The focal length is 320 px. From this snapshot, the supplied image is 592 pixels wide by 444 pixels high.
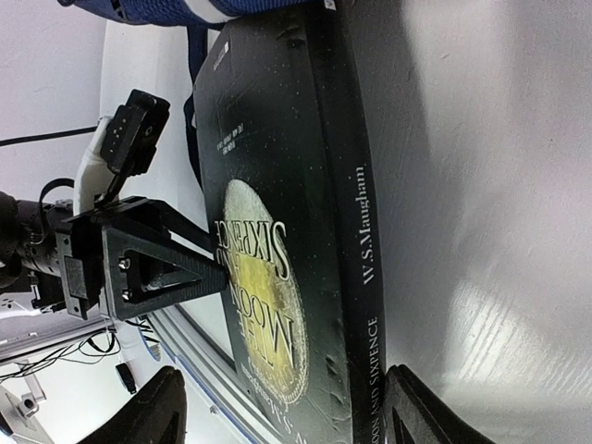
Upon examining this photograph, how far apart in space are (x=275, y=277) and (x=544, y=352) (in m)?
0.116

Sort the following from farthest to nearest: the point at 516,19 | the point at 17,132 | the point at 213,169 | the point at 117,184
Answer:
the point at 17,132
the point at 117,184
the point at 213,169
the point at 516,19

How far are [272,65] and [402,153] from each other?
6.6cm

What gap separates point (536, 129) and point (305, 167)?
0.279 feet

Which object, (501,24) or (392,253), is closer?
(501,24)

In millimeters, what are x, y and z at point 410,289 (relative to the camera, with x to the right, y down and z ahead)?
(55, 31, 137)

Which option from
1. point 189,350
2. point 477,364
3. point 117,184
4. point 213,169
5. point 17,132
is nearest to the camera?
point 477,364

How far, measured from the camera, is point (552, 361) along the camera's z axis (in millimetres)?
90

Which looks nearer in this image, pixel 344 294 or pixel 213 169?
pixel 344 294

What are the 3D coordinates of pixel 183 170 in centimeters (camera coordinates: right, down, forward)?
(-9.3, -4.6, 26.8)

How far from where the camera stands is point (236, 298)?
17.0cm

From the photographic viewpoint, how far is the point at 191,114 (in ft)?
0.784

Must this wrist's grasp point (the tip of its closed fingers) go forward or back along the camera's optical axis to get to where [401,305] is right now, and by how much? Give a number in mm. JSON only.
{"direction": "forward", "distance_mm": 47}

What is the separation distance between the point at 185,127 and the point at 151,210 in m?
0.080

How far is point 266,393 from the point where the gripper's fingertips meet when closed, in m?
0.074

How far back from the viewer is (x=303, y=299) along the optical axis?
0.101m

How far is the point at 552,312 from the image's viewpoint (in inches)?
3.56

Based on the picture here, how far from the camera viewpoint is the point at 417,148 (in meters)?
0.122

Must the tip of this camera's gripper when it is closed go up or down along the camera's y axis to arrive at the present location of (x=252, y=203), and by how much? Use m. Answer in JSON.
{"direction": "up", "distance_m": 0.059}

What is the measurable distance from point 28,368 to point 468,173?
893 millimetres

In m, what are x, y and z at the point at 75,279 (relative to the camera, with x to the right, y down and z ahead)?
(-0.130, 0.034, 0.162)

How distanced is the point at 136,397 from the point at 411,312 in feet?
0.391

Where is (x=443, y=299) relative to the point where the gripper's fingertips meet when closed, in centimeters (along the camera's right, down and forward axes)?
(6.5, -1.8, 3.1)

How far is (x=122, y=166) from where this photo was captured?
180mm

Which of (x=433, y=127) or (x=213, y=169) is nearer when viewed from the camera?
(x=433, y=127)

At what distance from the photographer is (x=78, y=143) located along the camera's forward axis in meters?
0.484

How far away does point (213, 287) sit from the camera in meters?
0.186
